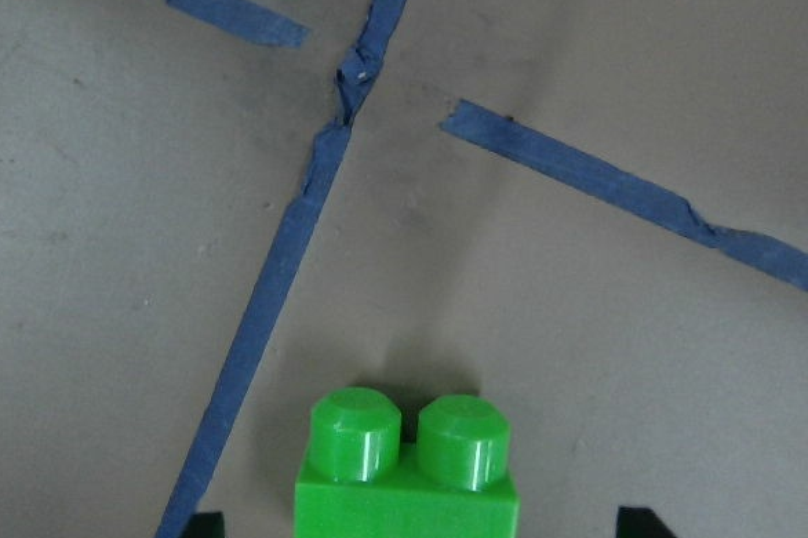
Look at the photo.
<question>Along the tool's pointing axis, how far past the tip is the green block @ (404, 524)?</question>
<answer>20 millimeters</answer>
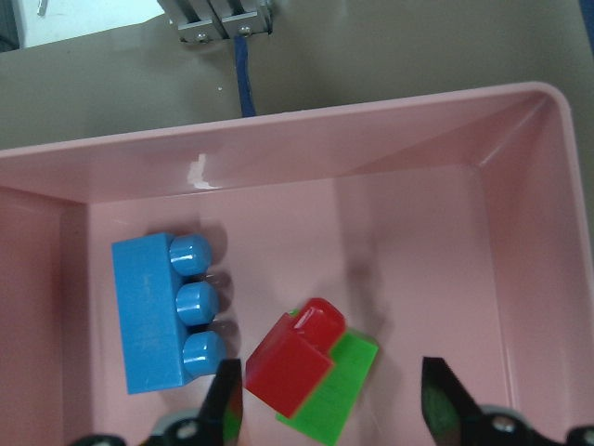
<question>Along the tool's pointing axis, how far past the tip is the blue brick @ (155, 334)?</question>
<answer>104 millimeters</answer>
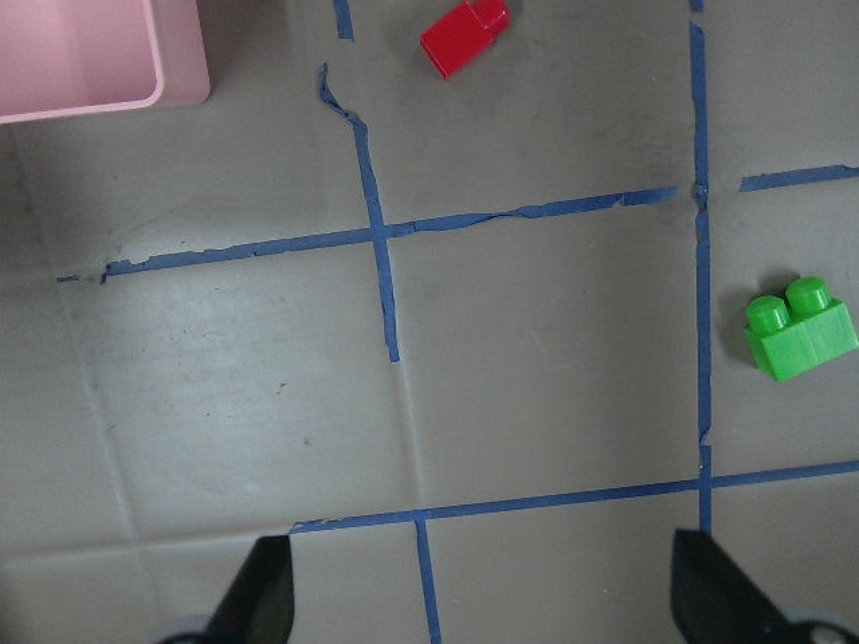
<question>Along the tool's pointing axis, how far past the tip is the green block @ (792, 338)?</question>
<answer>292 millimeters</answer>
